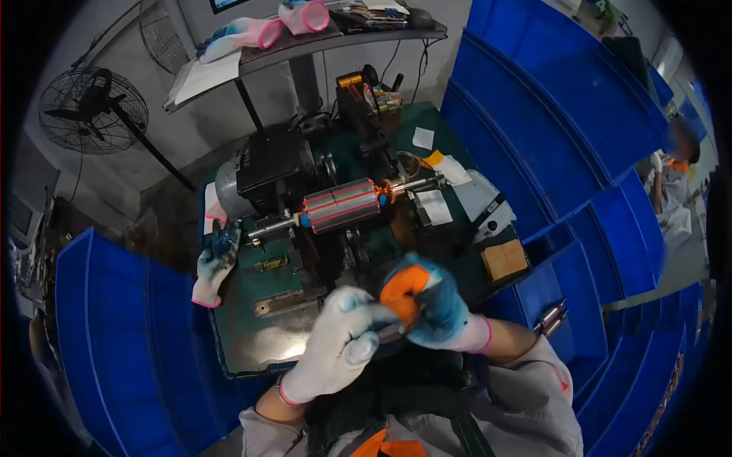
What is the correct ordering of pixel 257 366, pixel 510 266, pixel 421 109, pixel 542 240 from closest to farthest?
pixel 257 366 < pixel 510 266 < pixel 421 109 < pixel 542 240

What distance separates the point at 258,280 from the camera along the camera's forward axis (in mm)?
397

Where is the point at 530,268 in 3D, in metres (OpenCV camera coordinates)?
(0.357, 0.098, 0.424)

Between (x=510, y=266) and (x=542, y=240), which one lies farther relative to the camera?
(x=542, y=240)

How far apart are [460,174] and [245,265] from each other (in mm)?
487

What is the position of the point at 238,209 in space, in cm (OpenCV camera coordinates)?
(-23.5, -2.7, 37.7)

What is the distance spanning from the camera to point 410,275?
0.607 feet

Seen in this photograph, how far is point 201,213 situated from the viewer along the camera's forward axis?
1.546ft

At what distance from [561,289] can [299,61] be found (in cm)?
107.8

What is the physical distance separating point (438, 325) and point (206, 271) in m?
0.420

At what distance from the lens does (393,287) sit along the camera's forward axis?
18.5 cm

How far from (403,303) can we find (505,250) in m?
0.359

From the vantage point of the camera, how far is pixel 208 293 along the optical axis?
1.220 ft

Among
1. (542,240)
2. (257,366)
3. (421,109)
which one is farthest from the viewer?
(542,240)

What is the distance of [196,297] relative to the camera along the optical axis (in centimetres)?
35.5

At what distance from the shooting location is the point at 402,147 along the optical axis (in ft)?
1.771

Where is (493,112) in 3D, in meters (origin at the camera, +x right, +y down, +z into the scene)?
(0.285, -0.256, 0.439)

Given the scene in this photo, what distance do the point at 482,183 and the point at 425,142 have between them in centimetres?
17.5

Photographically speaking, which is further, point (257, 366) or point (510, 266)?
point (510, 266)

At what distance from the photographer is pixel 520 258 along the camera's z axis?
421 mm

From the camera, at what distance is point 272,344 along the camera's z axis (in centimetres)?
38.0

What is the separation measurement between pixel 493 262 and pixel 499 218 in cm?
10.2
